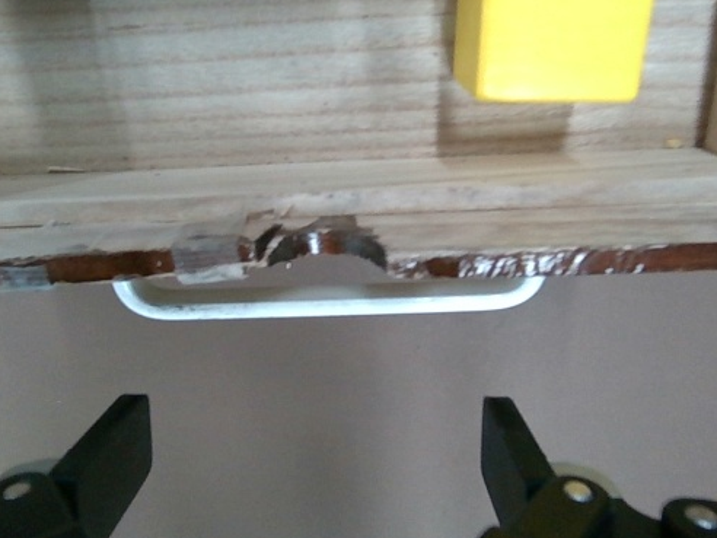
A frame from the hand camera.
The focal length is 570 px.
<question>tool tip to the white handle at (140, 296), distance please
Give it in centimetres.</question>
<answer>9.2</answer>
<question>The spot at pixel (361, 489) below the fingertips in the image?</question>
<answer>yes</answer>
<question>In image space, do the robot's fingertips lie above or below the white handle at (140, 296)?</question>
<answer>below</answer>
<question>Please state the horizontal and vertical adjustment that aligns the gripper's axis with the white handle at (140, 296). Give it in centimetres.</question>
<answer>left: 7.0, up: 2.7</answer>
